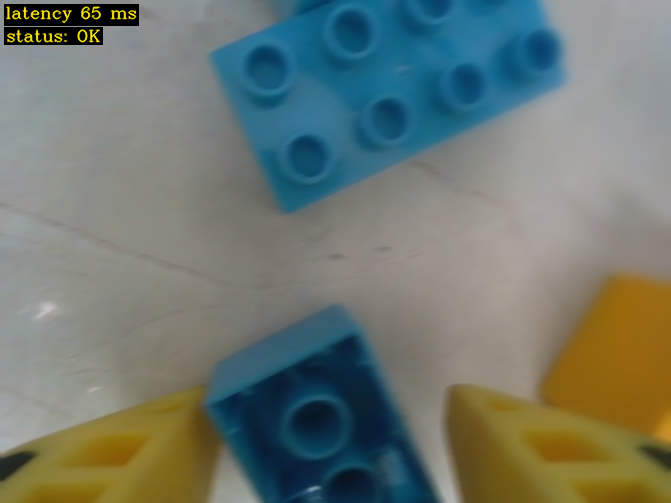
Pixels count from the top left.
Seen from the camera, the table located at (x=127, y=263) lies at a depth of 0.09 m.
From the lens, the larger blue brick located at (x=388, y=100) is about 0.07 m away.
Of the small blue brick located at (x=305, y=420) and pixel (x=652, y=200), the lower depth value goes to the small blue brick located at (x=305, y=420).
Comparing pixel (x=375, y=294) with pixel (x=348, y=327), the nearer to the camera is pixel (x=348, y=327).
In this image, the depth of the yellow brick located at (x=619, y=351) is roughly 0.10 m.
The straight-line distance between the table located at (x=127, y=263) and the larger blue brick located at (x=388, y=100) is 0.06 m.
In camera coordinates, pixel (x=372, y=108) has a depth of 0.07 m.
